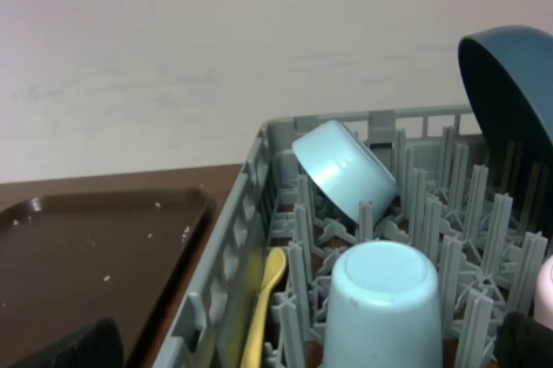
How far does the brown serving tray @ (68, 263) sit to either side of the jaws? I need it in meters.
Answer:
0.261 metres left
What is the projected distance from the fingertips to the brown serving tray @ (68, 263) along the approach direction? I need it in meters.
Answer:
0.284 metres
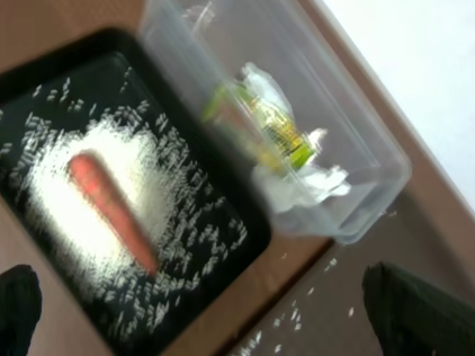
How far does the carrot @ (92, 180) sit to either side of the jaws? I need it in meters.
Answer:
0.095 metres left
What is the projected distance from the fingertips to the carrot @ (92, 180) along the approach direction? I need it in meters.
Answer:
0.211 metres
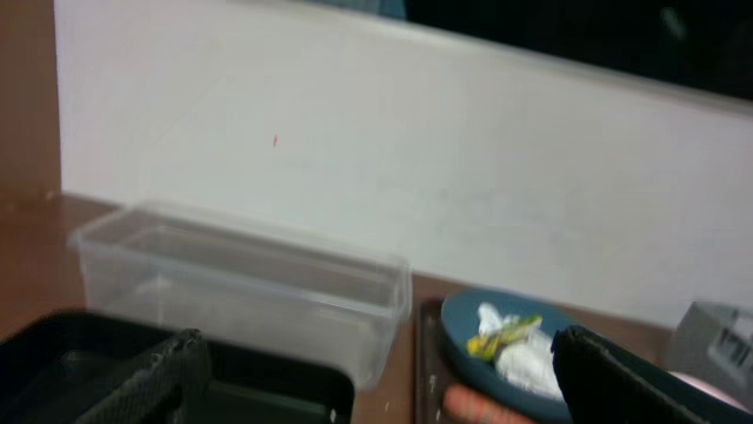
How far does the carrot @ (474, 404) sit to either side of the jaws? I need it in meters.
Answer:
0.089 metres right
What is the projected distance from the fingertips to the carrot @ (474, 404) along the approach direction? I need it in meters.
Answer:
0.169 metres
